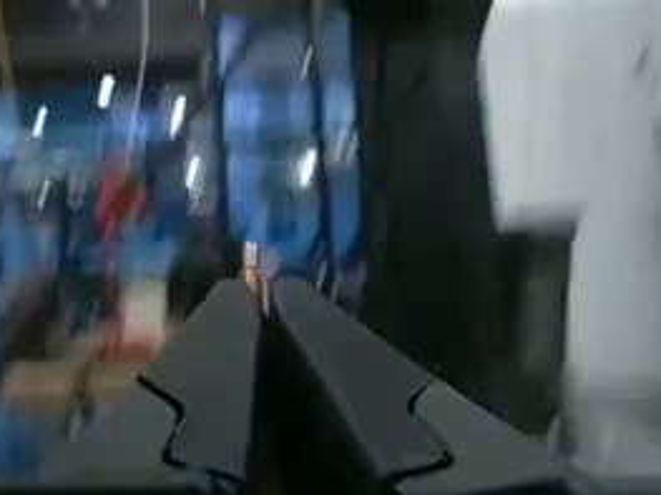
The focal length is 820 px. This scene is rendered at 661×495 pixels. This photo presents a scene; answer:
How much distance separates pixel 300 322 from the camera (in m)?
0.09

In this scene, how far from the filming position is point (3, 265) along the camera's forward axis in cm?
426.9

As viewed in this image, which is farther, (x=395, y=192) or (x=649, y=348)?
(x=649, y=348)

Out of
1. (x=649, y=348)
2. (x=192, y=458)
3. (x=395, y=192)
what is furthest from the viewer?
(x=649, y=348)

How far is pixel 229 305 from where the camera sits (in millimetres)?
95

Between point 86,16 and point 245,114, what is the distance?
42.23 inches

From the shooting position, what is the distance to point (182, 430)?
0.07 m

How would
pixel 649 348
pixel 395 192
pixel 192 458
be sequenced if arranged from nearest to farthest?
1. pixel 192 458
2. pixel 395 192
3. pixel 649 348

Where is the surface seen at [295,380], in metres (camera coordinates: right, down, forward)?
(-0.004, 0.014, 0.086)

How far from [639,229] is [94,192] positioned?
2838 millimetres

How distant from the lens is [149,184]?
4.33 meters

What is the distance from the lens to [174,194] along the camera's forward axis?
4.34 m

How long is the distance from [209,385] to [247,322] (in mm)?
16

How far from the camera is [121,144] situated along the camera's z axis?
4.34 metres

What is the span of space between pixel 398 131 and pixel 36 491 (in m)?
0.34

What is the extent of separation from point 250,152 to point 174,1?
962 mm

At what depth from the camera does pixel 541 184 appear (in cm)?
460.2

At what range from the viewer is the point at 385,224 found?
0.37m

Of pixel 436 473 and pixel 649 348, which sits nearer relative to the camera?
pixel 436 473

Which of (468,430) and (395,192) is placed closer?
(468,430)

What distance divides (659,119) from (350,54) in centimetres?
427.7

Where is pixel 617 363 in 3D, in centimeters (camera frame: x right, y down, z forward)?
(145.5, 58.9, 460.1)

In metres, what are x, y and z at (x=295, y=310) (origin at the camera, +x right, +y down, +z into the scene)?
(-0.004, 0.007, 0.096)
